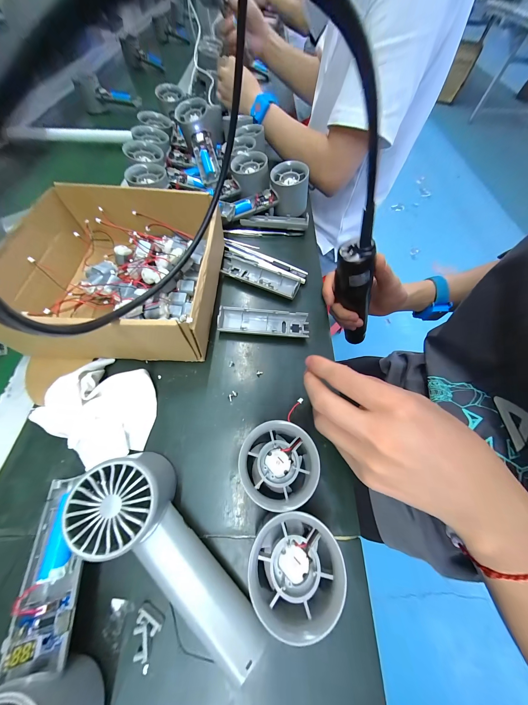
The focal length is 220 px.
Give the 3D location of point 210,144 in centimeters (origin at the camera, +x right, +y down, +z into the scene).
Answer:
(-9.2, -36.0, 38.6)

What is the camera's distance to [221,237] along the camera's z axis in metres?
0.307

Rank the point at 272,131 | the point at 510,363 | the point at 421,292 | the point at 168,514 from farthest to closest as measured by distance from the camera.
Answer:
the point at 272,131
the point at 421,292
the point at 510,363
the point at 168,514

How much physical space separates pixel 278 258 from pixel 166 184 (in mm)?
204

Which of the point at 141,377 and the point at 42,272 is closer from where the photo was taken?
the point at 141,377

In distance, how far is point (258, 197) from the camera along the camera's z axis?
0.360 metres

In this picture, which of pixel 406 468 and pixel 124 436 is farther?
pixel 124 436

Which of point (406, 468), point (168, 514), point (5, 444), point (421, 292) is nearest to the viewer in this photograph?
point (406, 468)

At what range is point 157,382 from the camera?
0.782 ft

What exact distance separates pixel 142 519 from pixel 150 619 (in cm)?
7.8

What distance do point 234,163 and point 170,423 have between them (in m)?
0.398

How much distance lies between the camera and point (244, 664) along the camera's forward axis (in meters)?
0.138

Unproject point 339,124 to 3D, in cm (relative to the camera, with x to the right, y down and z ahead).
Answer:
(12.0, -36.0, 35.3)

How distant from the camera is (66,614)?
138 millimetres

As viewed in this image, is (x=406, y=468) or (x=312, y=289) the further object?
(x=312, y=289)

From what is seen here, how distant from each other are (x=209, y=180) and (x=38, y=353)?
1.147 feet

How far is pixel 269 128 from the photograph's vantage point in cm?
44.9

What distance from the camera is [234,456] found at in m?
0.207

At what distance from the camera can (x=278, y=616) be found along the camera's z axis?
0.126 m

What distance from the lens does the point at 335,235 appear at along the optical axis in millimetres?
628

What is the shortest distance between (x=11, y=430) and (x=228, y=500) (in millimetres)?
213

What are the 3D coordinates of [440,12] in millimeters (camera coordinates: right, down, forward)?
(222, -426, 280)

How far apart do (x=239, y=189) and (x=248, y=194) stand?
1.6 centimetres
